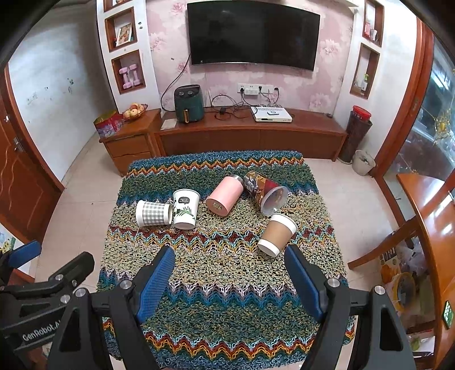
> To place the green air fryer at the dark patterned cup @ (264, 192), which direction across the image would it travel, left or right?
Right
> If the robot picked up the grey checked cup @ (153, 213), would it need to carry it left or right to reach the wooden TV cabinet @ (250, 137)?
Right
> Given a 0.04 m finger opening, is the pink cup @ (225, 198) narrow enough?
No
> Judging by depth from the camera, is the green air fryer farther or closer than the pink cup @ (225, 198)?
Farther
